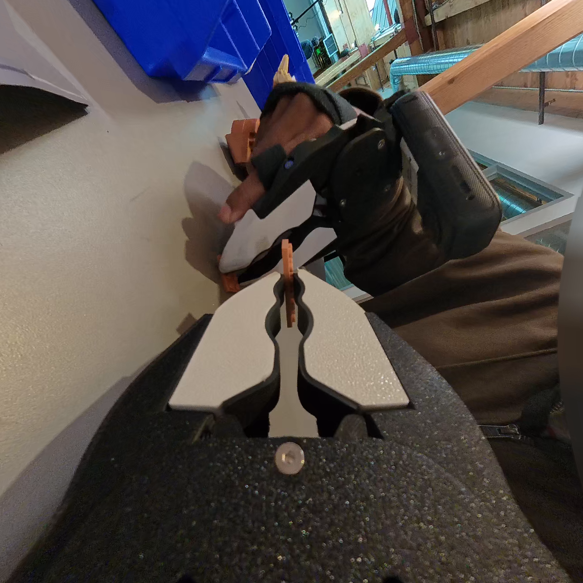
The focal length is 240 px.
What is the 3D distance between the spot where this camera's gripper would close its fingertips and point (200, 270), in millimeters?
72

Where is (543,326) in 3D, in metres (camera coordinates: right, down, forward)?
(0.267, 0.038, 0.260)

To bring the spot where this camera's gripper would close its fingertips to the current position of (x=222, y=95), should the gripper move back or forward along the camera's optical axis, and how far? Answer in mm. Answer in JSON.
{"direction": "forward", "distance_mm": 225}

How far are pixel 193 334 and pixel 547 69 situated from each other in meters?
3.295

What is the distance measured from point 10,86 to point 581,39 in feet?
10.067

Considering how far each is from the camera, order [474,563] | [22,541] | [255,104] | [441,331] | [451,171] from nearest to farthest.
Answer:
[474,563] < [22,541] < [451,171] < [441,331] < [255,104]

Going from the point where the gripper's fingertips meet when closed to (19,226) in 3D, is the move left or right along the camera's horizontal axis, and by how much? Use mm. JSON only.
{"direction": "left", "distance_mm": 105}

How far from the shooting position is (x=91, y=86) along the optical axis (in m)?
0.154

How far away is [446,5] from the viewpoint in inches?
144.91

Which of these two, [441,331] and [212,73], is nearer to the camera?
[212,73]

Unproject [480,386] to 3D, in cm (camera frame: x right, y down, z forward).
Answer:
(19.2, 9.6, 24.8)

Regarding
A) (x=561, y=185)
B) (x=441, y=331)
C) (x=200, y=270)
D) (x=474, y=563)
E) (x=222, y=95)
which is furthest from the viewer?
(x=561, y=185)

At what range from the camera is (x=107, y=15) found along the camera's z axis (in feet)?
0.624

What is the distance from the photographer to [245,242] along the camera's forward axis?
0.171 meters

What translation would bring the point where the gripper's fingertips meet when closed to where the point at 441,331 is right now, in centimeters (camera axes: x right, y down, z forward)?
(18.3, 5.8, 15.3)

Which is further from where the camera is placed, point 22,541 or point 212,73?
point 212,73

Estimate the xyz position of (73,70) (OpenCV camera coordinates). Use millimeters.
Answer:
(-131, -132, 146)

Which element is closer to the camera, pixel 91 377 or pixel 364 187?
pixel 91 377

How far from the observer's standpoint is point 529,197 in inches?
114.34

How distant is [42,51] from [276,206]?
14.9 centimetres

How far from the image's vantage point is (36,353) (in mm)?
85

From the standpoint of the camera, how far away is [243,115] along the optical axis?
1.403ft

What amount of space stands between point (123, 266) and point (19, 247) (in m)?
0.037

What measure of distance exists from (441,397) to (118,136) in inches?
8.57

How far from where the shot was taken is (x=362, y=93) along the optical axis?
21.3 cm

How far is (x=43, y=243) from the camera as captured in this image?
0.099 meters

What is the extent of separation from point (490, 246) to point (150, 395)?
40.5 centimetres
